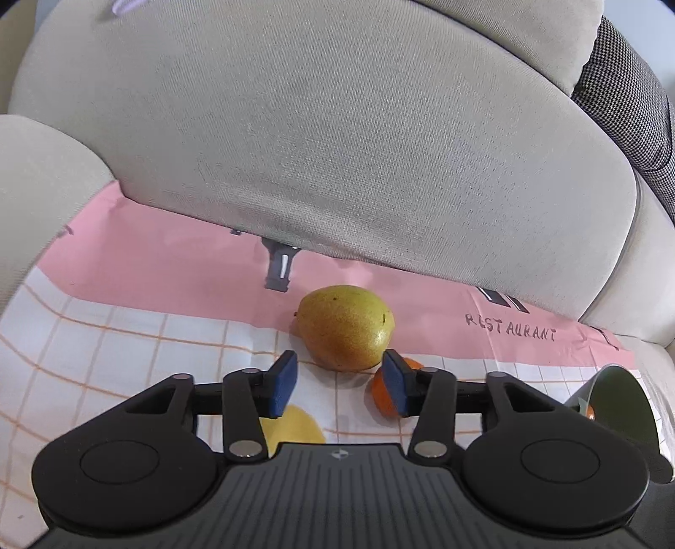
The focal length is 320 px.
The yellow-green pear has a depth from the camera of 20 centimetres.
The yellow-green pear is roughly 7 centimetres across.
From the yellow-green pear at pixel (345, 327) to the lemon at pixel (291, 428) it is 7 centimetres.
